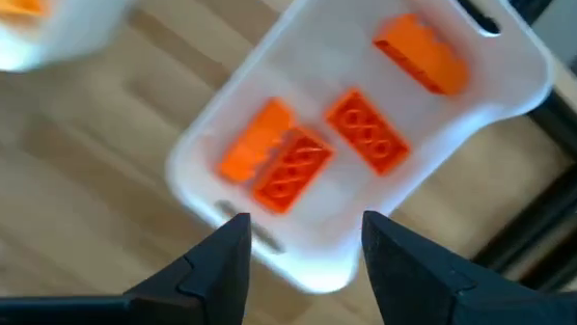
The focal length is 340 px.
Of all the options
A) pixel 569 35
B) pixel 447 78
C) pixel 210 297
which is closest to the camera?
pixel 210 297

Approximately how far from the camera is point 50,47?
0.175 metres

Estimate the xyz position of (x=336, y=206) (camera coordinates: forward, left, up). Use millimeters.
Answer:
(284, -40, -37)

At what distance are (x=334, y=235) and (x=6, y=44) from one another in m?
0.240

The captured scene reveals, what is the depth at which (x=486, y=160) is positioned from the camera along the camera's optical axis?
0.290 metres

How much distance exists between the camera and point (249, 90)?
0.257 m

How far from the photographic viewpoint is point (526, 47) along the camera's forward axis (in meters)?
0.189

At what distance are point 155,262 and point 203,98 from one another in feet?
0.509

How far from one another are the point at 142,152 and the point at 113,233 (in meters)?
0.080

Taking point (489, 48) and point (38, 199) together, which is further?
point (38, 199)

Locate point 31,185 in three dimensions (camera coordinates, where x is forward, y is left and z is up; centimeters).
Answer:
(27.1, 21.4, -1.9)

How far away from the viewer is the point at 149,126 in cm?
26.4

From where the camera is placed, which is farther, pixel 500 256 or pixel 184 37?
pixel 500 256

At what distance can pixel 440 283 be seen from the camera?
0.063m

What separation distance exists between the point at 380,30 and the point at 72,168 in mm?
265

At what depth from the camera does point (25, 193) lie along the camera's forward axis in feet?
0.896

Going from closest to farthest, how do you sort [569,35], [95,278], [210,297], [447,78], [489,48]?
[210,297], [489,48], [447,78], [569,35], [95,278]

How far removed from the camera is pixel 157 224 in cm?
28.9

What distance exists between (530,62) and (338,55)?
0.387 ft

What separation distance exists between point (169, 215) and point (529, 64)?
0.903ft

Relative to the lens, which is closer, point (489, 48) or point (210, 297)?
point (210, 297)

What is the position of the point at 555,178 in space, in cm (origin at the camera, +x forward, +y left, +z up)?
(29.8, -23.3, -1.4)

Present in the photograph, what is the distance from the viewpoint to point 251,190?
0.850 ft
